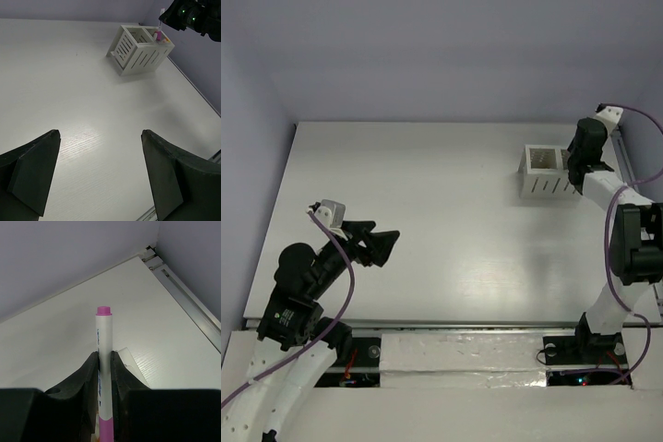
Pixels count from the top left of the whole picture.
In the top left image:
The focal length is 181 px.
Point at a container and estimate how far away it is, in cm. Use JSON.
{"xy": [136, 60], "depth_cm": 58.6}
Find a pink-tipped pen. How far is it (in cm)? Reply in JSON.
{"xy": [159, 33], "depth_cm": 63.9}
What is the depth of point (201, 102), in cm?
73.2
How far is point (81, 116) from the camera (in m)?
0.475
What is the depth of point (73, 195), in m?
0.361
